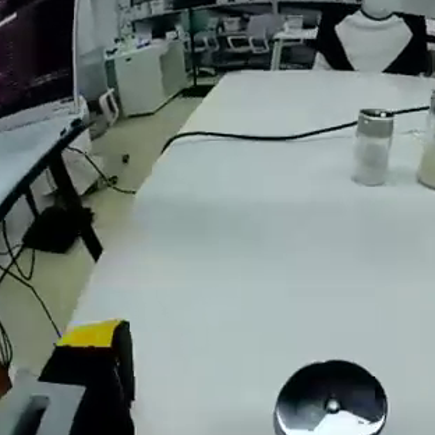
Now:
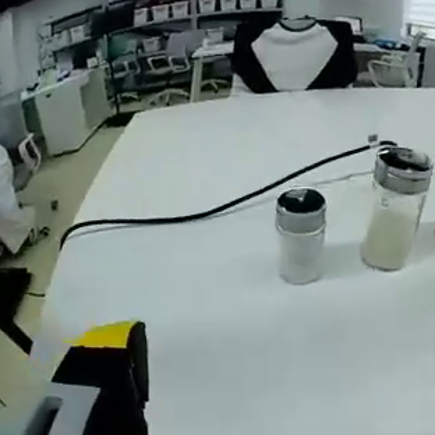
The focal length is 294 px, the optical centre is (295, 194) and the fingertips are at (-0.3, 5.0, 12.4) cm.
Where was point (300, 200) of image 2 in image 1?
[376, 113]
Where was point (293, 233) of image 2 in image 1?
[367, 138]
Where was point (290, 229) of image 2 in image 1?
[365, 133]
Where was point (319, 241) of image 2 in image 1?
[386, 155]
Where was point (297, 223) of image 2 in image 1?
[371, 127]
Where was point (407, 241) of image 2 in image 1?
out of view
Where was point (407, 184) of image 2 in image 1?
out of view
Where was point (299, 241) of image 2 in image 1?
[370, 148]
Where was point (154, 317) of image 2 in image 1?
[245, 194]
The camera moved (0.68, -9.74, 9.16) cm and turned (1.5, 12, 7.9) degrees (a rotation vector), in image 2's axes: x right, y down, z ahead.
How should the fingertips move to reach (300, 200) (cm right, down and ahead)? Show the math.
In image 1: (376, 113)
Lens distortion: small
Without the rotation = (376, 113) rotated by (-1.5, -12, -7.9) degrees = (302, 118)
Disparity in y = 118 - 200 = -82 px
Pixels from centre = 118 - 194 = -76 px
Depth = (focal length · move down - pixels from centre · move ahead) / disparity = (294 · (-9.74) - (-76) · 9.16) / (-82) = (-2863.56 - (-696.16)) / (-82) = -2167.4 / (-82) = 26.4 cm
Right of the camera = (x - centre x) · depth / focal length = (300 - 295) · 26.4 / 294 = 0.4 cm
Down from the camera = (y - centre y) · depth / focal length = (200 - 194) · 26.4 / 294 = 0.5 cm
From the fingertips = (right, down, depth) - fingertips = (0.4, 0.5, 26.4) - (-0.3, 5.0, 12.4) = (0.7, -4.5, 14.0) cm
Would the fingertips close on that exact spot? no
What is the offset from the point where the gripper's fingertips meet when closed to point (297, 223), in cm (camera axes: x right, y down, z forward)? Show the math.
In image 1: (371, 127)
Lens distortion: small
Without the rotation = (371, 127) rotated by (-1.5, -12, -7.9) degrees = (299, 131)
Disparity in y = 131 - 223 = -92 px
Pixels from centre = 131 - 194 = -63 px
Depth = (focal length · move down - pixels from centre · move ahead) / disparity = (294 · (-9.74) - (-63) · 9.16) / (-92) = (-2863.56 - (-577.08)) / (-92) = -2286.48 / (-92) = 24.9 cm
Right of the camera = (x - centre x) · depth / focal length = (297 - 295) · 24.9 / 294 = 0.2 cm
Down from the camera = (y - centre y) · depth / focal length = (223 - 194) · 24.9 / 294 = 2.5 cm
From the fingertips = (right, down, depth) - fingertips = (0.2, 2.5, 24.9) - (-0.3, 5.0, 12.4) = (0.5, -2.5, 12.5) cm
Would the fingertips close on that exact spot? no
